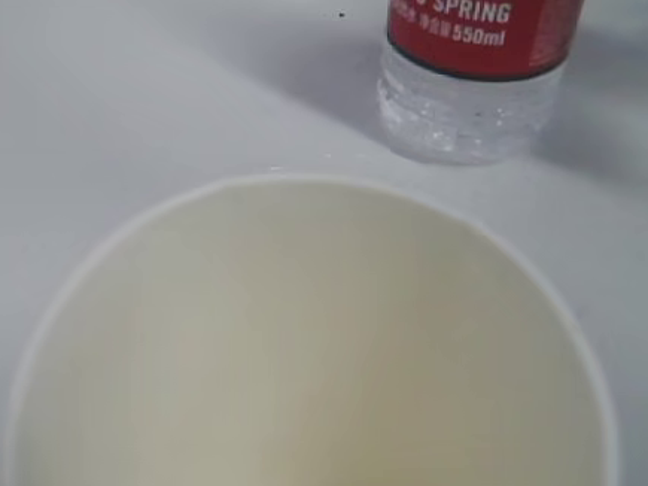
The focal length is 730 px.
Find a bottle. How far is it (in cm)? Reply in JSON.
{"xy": [481, 20], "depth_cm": 20.1}
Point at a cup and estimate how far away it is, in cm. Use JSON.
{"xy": [313, 422], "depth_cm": 13.6}
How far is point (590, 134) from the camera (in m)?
0.261
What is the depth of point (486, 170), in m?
0.241
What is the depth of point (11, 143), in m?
0.246
